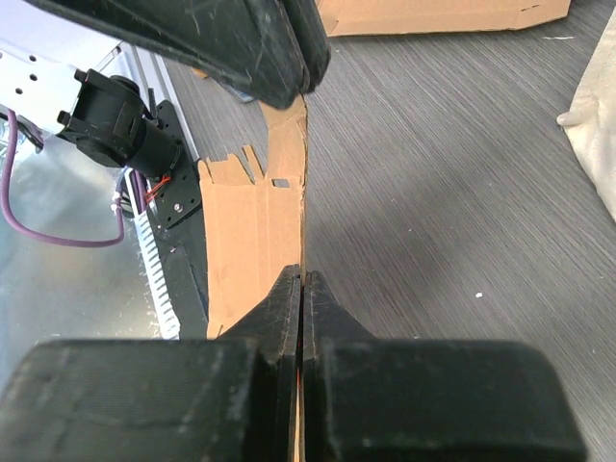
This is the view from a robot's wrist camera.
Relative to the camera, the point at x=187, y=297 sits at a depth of 433 mm.
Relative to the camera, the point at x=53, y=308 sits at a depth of 541 mm.
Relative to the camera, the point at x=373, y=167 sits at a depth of 377 mm.
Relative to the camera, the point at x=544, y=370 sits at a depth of 33 mm.
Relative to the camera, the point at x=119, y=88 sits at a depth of 396 mm.
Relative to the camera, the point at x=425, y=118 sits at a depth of 366 mm.
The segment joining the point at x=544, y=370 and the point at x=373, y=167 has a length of 354 mm.
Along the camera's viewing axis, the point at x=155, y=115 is 526 mm out.
